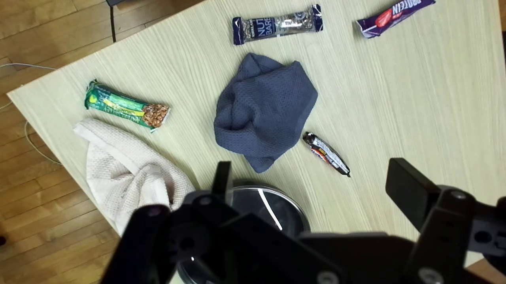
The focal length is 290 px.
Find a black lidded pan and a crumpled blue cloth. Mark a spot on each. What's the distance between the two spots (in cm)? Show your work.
Black lidded pan: at (265, 208), depth ≈ 63.7 cm
Crumpled blue cloth: at (269, 107), depth ≈ 52.5 cm
Offset across the image ≈ 21.0 cm
Depth offset = 63.7 - 52.5 = 11.2 cm
Total distance = √(offset across the image² + depth offset²) = √(21.0² + 11.2²) = 23.8 cm
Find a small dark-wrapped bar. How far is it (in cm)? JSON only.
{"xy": [327, 155], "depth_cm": 59.9}
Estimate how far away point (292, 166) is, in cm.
62.1
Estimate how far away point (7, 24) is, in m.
1.053
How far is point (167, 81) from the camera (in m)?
0.518
